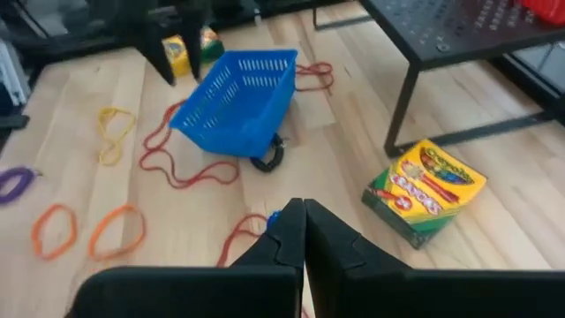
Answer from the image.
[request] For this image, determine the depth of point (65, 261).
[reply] Approx. 29.8cm
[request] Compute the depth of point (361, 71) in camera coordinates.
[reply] Approx. 43.5cm
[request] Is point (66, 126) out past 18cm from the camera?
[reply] Yes
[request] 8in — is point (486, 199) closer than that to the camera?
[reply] No
